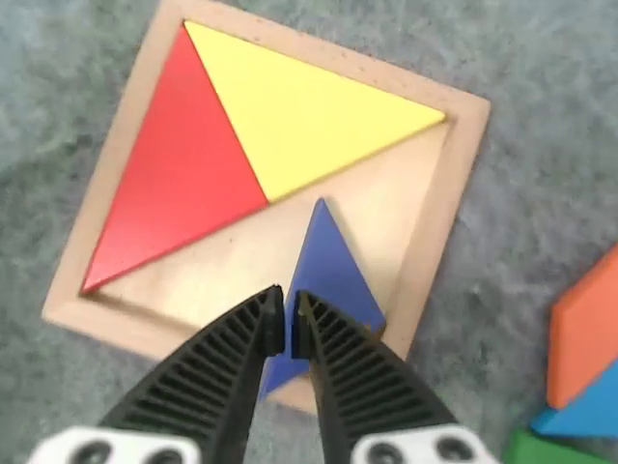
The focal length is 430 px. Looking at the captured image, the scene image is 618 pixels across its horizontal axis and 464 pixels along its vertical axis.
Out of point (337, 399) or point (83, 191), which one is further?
point (83, 191)

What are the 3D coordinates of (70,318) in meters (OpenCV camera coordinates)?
(-0.082, 0.028, 0.145)

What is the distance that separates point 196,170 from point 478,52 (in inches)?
4.45

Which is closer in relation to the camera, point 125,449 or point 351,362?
point 125,449

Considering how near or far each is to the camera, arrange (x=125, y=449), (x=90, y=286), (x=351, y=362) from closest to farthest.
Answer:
(x=125, y=449)
(x=351, y=362)
(x=90, y=286)

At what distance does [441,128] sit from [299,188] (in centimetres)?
5.7

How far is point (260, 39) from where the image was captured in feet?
0.498

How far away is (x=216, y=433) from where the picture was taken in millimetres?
77

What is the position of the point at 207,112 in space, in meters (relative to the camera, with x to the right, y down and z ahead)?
(-0.038, -0.041, 0.149)

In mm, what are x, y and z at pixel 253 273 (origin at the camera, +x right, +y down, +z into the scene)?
(-23, 15, 155)

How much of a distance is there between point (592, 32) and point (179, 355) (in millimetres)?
185

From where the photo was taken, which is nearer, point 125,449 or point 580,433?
point 125,449

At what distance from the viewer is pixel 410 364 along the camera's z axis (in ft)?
0.518

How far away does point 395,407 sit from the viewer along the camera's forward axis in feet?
0.278

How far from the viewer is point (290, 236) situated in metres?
0.156

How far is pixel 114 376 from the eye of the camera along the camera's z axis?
0.154 m

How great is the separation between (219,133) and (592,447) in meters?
0.176

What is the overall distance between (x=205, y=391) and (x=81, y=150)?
0.113m

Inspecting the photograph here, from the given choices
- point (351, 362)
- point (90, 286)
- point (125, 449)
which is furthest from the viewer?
point (90, 286)

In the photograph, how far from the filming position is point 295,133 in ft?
0.493

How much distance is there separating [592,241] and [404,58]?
9.7 centimetres

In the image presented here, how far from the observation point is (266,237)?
0.512 feet

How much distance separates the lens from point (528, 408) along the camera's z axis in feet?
0.523
